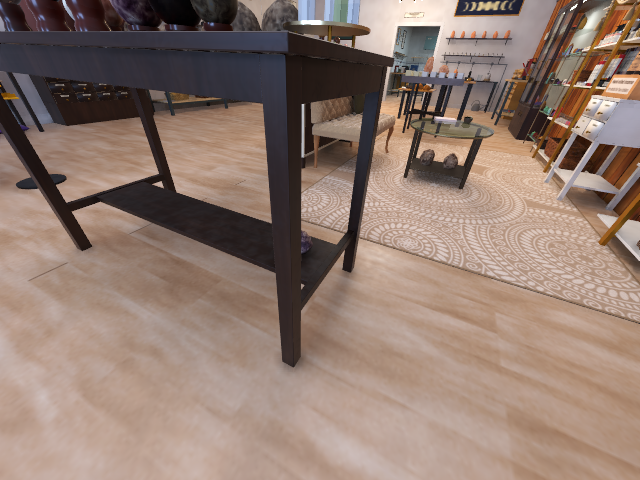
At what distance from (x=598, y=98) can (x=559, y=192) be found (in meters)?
0.793

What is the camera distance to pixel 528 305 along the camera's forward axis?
1173mm

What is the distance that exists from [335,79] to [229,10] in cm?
38.2

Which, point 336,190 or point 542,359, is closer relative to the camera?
point 542,359

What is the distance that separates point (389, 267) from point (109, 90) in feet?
17.241

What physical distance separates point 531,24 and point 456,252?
914.2 centimetres

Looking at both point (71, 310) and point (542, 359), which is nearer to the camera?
point (542, 359)

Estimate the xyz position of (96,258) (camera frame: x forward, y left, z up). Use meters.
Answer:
(1.301, 1.183, -0.098)

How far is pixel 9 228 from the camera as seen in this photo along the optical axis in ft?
4.868

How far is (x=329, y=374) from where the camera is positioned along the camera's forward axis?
2.836 feet

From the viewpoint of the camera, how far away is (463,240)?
160.2 cm

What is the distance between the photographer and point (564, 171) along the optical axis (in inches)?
95.75

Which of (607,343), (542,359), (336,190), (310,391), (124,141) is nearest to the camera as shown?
(310,391)

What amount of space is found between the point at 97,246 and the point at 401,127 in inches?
197.82

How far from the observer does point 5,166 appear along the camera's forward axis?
89.43 inches

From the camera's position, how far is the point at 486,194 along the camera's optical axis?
225.3 centimetres

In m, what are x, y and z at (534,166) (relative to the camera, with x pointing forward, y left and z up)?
(3.060, -2.669, 0.915)

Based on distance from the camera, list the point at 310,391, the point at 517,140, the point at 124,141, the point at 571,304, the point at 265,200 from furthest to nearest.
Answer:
1. the point at 517,140
2. the point at 124,141
3. the point at 265,200
4. the point at 571,304
5. the point at 310,391

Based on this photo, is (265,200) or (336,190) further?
(336,190)

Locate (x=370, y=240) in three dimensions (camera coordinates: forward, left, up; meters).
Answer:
(1.552, -0.319, -0.003)

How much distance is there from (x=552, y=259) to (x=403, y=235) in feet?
2.860

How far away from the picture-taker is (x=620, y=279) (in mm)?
1355

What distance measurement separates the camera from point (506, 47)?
22.956ft
